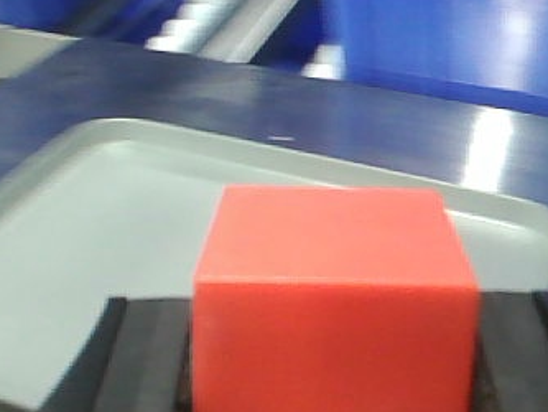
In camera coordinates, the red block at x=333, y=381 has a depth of 0.10 metres.
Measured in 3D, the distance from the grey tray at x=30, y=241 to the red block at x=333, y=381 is 0.43 metres.
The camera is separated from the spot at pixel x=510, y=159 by 0.57 metres.
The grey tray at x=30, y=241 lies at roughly 0.51 metres from the camera.
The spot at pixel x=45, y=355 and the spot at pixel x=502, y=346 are 0.37 metres apart.
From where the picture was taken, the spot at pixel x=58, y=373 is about 0.43 metres away.
